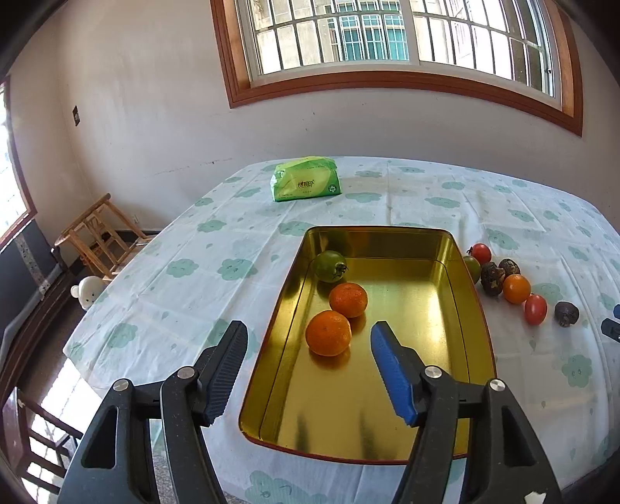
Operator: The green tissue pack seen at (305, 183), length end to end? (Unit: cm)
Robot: 13.3 centimeters
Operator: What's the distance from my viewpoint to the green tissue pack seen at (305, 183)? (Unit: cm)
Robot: 44.1 centimeters
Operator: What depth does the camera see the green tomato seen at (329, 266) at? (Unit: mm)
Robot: 259 millimeters
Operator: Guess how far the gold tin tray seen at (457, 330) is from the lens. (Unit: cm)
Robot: 19.9 centimeters
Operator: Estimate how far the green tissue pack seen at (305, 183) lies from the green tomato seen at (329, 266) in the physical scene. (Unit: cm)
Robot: 24.3 centimeters
